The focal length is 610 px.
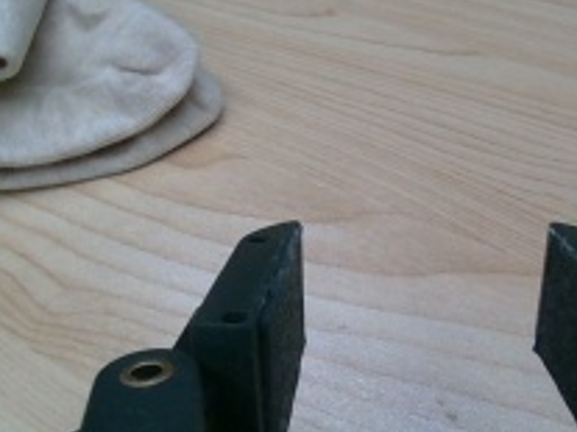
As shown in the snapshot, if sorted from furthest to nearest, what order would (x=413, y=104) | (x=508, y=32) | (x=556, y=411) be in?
(x=508, y=32) → (x=413, y=104) → (x=556, y=411)

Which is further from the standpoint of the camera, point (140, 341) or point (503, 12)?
point (503, 12)

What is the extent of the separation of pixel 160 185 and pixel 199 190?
0.012 m

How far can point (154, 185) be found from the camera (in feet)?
0.641

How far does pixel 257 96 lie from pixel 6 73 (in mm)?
78

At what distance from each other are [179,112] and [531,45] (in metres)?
0.141

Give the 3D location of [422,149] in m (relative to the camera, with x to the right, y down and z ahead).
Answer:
(0.045, -0.022, 0.199)

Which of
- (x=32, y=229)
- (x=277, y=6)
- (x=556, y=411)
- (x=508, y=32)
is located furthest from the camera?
(x=277, y=6)

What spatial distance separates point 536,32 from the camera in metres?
0.245

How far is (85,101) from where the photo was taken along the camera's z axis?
0.201 m

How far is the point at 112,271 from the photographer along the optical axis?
173 millimetres

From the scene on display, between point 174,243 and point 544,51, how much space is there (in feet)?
0.535

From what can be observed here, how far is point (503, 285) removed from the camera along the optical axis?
159 mm

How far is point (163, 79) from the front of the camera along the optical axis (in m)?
0.200

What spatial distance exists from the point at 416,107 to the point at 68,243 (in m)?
0.122

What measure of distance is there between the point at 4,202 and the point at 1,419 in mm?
73

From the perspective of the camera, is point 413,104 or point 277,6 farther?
point 277,6

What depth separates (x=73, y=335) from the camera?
160 millimetres

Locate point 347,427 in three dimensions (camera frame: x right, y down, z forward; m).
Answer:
(0.014, 0.049, 0.136)

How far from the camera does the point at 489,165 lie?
0.627ft

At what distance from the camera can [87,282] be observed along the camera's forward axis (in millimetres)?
171

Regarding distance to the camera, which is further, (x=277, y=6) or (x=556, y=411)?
(x=277, y=6)

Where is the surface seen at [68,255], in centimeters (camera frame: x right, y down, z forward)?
(-6.1, 1.1, 17.8)
